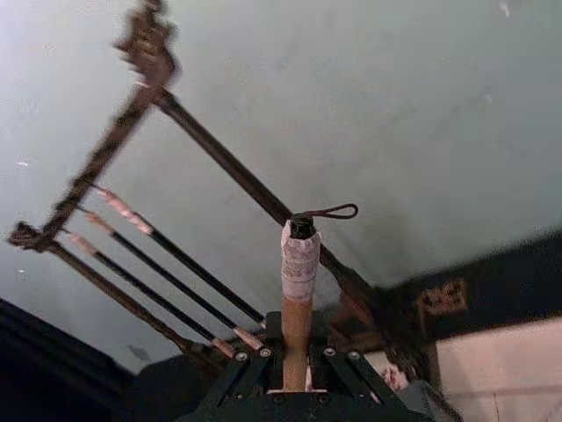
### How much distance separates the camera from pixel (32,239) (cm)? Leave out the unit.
36.8

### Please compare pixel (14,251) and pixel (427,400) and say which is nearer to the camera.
pixel (427,400)

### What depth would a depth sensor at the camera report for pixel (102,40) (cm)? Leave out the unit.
33.3

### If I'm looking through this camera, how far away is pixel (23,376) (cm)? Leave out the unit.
85.7

